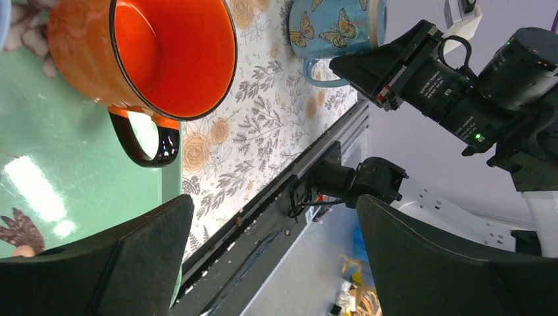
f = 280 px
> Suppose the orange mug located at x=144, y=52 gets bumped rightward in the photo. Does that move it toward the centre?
Yes.
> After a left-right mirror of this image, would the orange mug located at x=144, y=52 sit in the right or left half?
Right.
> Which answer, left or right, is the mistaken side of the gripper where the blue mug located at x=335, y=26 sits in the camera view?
Left.
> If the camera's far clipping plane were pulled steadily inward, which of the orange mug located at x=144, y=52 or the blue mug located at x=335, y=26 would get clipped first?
The blue mug.
